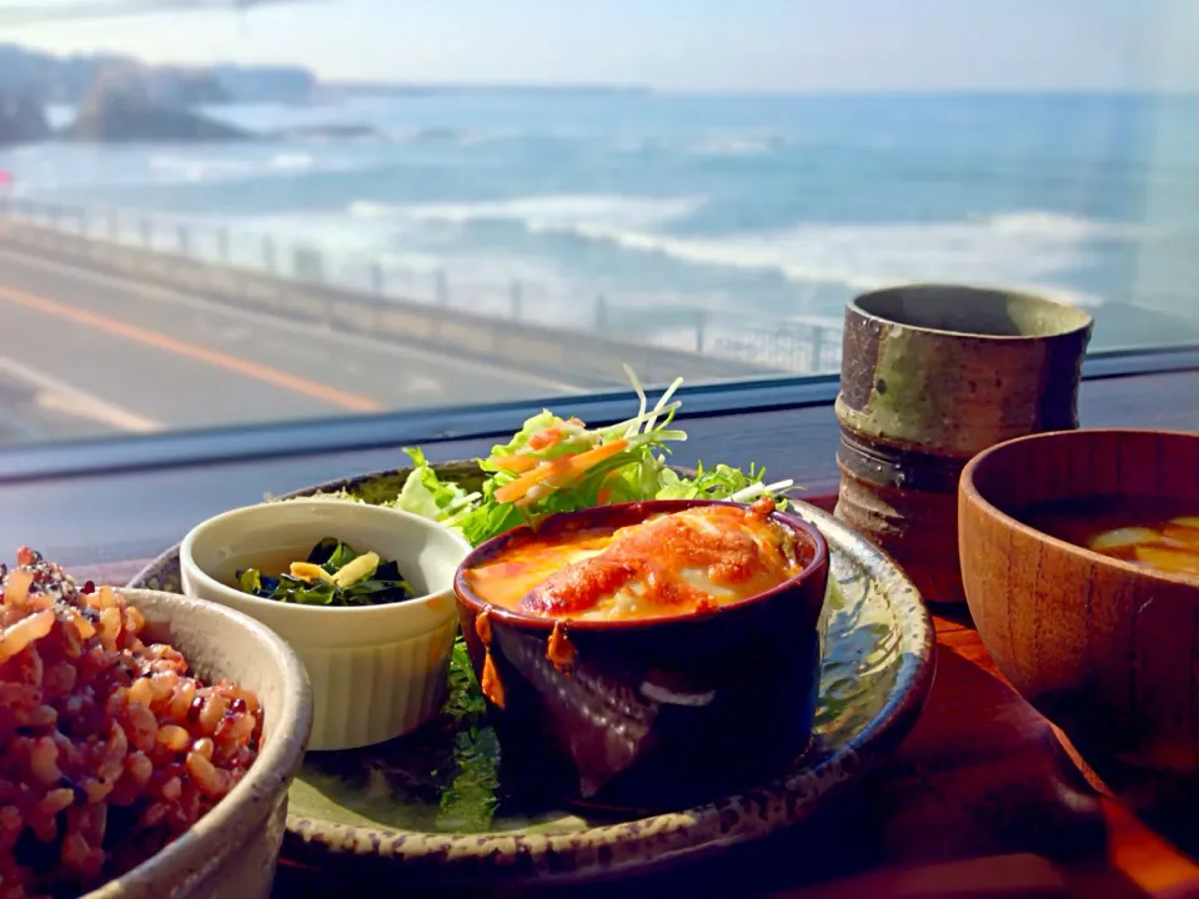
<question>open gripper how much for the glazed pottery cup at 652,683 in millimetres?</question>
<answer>87 millimeters</answer>
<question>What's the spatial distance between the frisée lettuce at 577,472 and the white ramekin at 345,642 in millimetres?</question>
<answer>123 millimeters</answer>
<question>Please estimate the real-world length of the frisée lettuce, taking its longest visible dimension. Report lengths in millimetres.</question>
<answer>141 millimeters</answer>
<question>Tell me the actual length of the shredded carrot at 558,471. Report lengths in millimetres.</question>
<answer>49 millimeters</answer>
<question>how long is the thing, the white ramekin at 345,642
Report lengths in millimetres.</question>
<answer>84 millimeters</answer>
